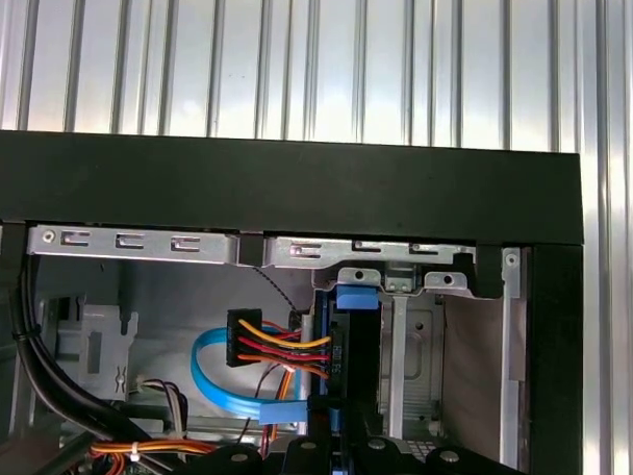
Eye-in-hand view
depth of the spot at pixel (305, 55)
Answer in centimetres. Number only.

34.3

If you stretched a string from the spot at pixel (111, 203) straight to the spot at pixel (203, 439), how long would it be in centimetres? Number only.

22.6

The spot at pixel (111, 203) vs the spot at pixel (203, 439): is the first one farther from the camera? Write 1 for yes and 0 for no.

0

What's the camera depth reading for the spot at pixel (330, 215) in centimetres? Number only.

15.5

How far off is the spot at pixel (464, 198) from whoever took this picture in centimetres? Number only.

15.5

